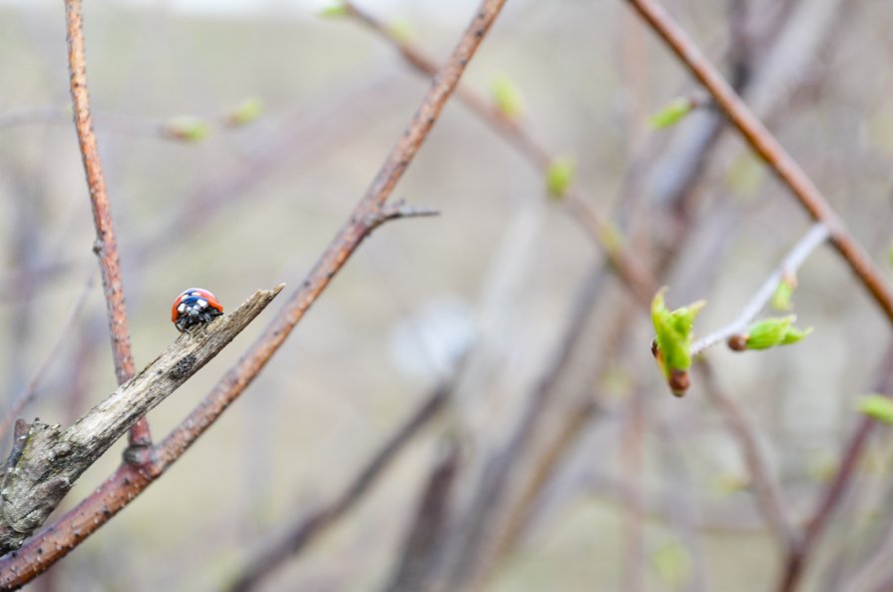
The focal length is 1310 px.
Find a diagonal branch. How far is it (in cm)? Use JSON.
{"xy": [766, 289], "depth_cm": 15.3}
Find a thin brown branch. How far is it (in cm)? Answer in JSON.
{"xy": [340, 503], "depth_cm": 27.3}
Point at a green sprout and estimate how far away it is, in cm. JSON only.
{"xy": [673, 339], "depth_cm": 13.2}
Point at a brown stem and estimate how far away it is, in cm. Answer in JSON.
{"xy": [753, 459], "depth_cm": 21.6}
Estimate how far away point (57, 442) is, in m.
0.134
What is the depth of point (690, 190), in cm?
27.0
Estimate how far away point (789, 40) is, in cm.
26.6
